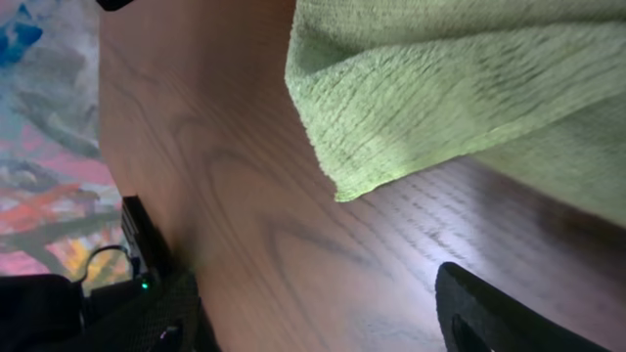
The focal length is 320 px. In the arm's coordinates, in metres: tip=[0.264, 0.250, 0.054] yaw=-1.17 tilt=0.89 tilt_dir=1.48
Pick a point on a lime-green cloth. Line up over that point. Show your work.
Lime-green cloth: pixel (431, 81)
Spot straight below the gripper: (424, 247)
Error right in the picture ≈ 0.019 m
Error up in the picture ≈ 0.065 m
Picture right, in the arm's axes = (cos(yaw), sin(yaw)) = (cos(-1.17), sin(-1.17)) = (0.390, -0.921)
Picture up, in the arm's axes = (-sin(yaw), cos(yaw)) = (0.921, 0.390)
Move = error right × picture right + error up × picture up = 0.019 × (0.390, -0.921) + 0.065 × (0.921, 0.390) = (0.067, 0.008) m
Goal = tip + move = (0.264, 0.250) + (0.067, 0.008) = (0.331, 0.258) m
Length of the move = √(0.067² + 0.008²) = 0.067 m
Lined up already (within 0.02 m)? 0.067 ≥ 0.02, so no
